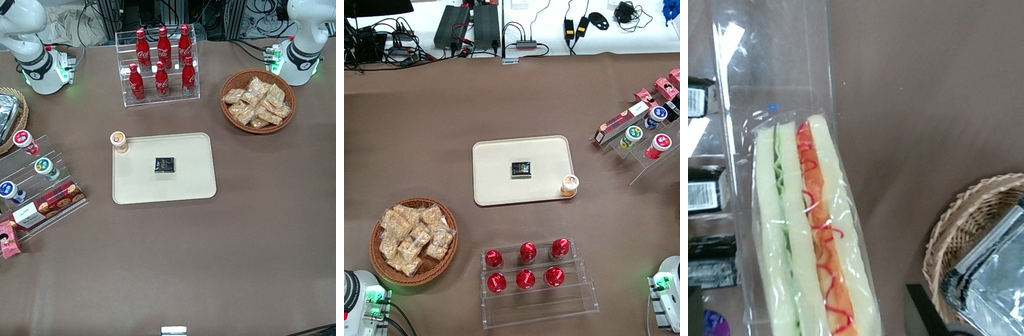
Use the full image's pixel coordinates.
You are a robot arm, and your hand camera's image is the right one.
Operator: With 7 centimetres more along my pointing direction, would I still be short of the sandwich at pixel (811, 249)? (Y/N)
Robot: N.
